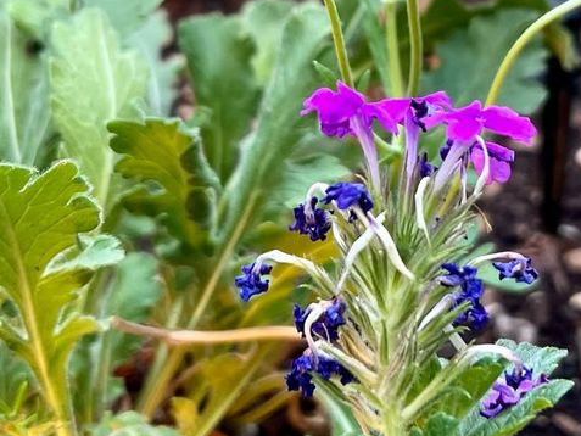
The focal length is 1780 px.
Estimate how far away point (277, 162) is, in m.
0.495
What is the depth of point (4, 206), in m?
0.402
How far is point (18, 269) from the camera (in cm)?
41.9
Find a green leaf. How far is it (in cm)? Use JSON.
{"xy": [94, 90], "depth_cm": 48.7}
